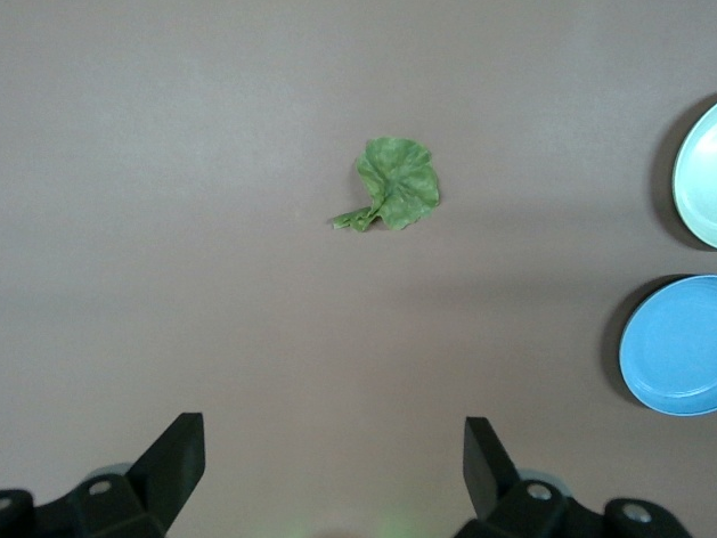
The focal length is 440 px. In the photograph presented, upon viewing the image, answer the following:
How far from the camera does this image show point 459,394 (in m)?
0.612

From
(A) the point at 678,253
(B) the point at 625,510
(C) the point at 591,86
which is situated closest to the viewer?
(B) the point at 625,510

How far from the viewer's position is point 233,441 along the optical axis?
2.075 feet

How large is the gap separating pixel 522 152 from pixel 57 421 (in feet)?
2.417

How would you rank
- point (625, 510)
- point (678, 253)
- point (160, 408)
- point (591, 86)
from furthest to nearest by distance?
point (160, 408) → point (678, 253) → point (591, 86) → point (625, 510)

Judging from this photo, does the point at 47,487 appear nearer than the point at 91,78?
No

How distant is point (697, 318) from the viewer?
22.70 inches

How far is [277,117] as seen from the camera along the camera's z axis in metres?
0.539

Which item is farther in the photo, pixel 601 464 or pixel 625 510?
pixel 601 464

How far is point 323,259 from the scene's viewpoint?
1.887 ft

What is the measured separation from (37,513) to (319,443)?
22.03 inches

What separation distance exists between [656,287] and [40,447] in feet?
2.922

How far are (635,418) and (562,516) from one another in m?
0.644

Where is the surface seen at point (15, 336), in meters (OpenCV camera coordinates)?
(-0.471, 0.093, 0.605)

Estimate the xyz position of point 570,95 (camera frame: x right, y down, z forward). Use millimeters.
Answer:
(256, -210, 528)

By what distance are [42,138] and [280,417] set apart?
1.554 feet

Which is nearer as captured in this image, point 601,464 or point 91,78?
point 91,78

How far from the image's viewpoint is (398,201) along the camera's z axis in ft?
1.770

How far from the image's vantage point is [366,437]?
0.627m

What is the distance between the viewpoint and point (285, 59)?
52.6 centimetres

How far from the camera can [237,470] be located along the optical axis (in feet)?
2.107

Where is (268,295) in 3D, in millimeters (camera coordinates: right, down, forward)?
(-119, 35, 586)

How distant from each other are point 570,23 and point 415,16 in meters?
0.182
